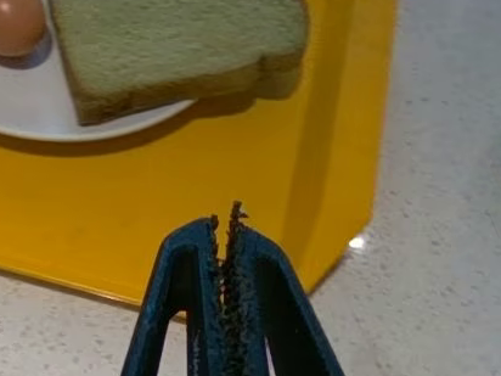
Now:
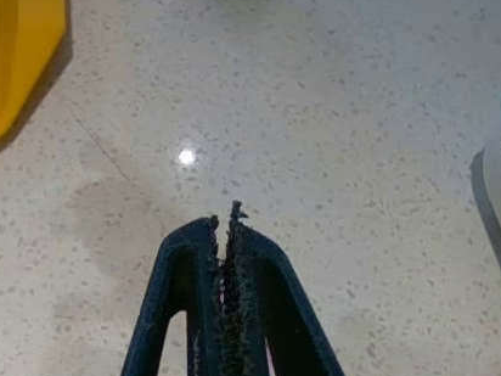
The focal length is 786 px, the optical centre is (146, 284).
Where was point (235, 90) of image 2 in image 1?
out of view
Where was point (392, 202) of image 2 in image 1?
out of view
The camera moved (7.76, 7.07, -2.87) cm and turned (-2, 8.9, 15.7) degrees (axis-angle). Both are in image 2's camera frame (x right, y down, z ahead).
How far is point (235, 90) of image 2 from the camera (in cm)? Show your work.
Match in image 1: out of view, so can't triangulate
Estimated depth ≈ 44.1 cm
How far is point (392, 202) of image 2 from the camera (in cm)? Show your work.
Match in image 1: out of view, so can't triangulate
Estimated depth ≈ 41.4 cm
